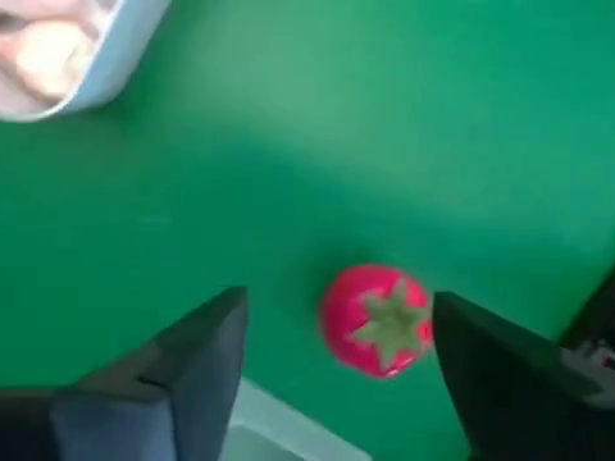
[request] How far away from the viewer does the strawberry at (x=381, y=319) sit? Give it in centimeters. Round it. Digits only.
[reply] 23
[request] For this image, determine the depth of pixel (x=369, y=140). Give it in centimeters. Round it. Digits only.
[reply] 27
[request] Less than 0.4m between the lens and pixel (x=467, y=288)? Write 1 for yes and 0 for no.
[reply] 1
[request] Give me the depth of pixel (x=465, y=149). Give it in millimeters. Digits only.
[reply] 280
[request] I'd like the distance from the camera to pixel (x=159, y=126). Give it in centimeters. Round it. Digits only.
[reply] 25
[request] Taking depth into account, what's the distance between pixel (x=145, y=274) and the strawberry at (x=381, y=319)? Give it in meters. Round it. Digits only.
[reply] 0.15
